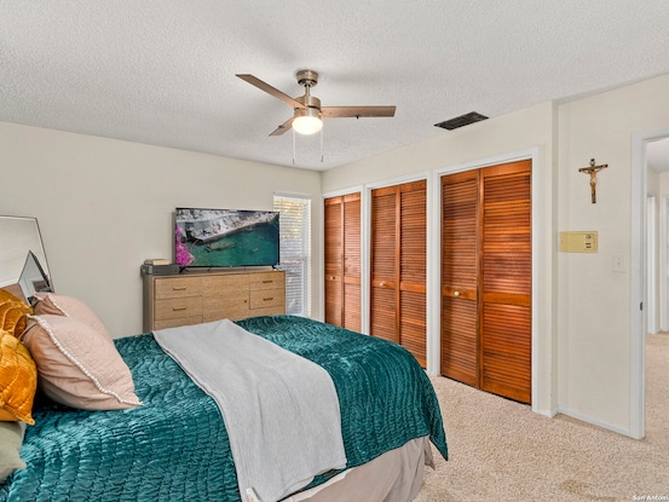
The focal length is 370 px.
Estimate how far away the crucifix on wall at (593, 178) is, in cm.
272.9
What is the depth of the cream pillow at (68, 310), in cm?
183.9
